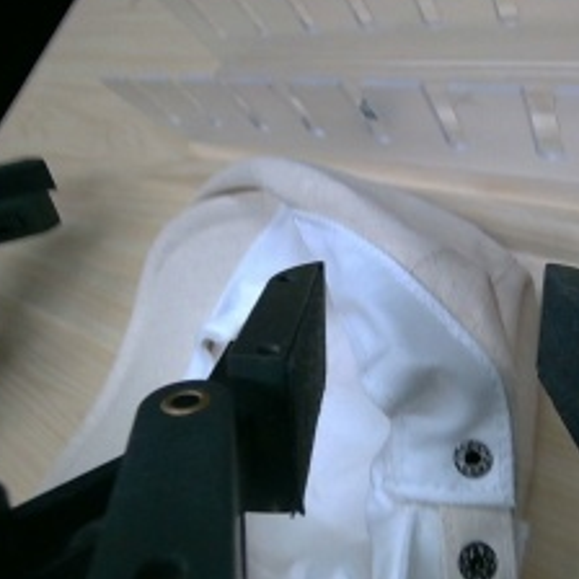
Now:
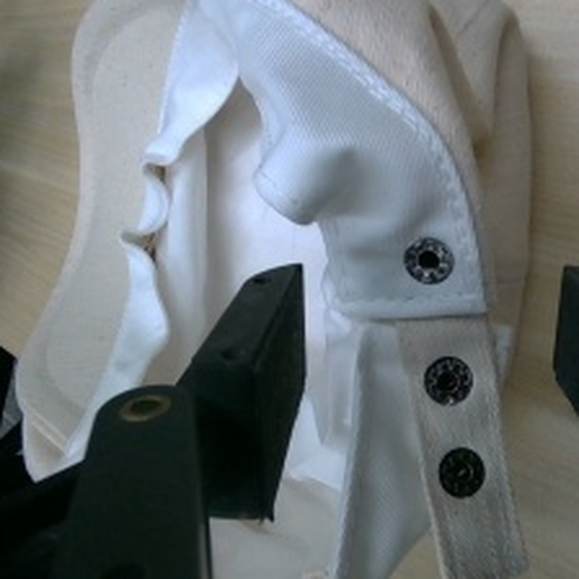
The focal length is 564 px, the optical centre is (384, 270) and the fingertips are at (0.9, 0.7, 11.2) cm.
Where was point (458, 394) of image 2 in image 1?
[485, 575]
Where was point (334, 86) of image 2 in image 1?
[424, 322]
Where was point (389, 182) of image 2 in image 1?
[454, 395]
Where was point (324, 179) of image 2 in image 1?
[412, 387]
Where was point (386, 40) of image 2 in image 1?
[461, 295]
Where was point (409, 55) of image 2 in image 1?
[477, 309]
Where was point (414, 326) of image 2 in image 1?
[455, 513]
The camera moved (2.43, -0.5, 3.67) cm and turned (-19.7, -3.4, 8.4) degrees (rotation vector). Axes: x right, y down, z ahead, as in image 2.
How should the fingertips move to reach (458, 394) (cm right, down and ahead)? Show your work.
Match in image 1: (485, 575)
Lens distortion: small
Corrected for the turn = (485, 575) rotated by (19.7, 3.4, -8.4) degrees = (534, 341)
Disparity in x = 534 − 458 = 76 px
Pixels from centre = 534 − 384 = 150 px
Depth = (focal length × move right − pixels from centre × move ahead) ÷ disparity = (564 × 2.43 − 150 × 3.67) ÷ 76 = (1370.52 − 550.5) ÷ 76 = 820.02 ÷ 76 = 10.8 cm
Right of the camera = (x − centre x) × depth ÷ focal length = (458 − 384) × 10.8 ÷ 564 = 1.4 cm
Down from the camera = (y − centre y) × depth ÷ focal length = (394 − 270) × 10.8 ÷ 564 = 2.4 cm
Offset = (right, down, depth) − fingertips = (1.4, 2.4, 10.8) − (0.9, 0.7, 11.2) = (0.5, 1.7, -0.4) cm
If I closed now, would that point be between the fingertips? maybe
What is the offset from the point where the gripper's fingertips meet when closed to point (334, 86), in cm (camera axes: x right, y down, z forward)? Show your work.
Match in image 1: (424, 322)
Lens distortion: small
Corrected for the turn = (424, 322) rotated by (19.7, 3.4, -8.4) degrees = (453, 116)
Disparity in x = 453 − 334 = 119 px
Pixels from centre = 453 − 384 = 69 px
Depth = (focal length × move right − pixels from centre × move ahead) ÷ disparity = (564 × 2.43 − 69 × 3.67) ÷ 119 = (1370.52 − 253.23) ÷ 119 = 1117.29 ÷ 119 = 9.4 cm
Right of the camera = (x − centre x) × depth ÷ focal length = (334 − 384) × 9.4 ÷ 564 = -0.8 cm
Down from the camera = (y − centre y) × depth ÷ focal length = (86 − 270) × 9.4 ÷ 564 = -3.1 cm
Offset = (right, down, depth) − fingertips = (-0.8, -3.1, 9.4) − (0.9, 0.7, 11.2) = (-1.7, -3.8, -1.8) cm
If I closed now, would that point be between the fingertips? no
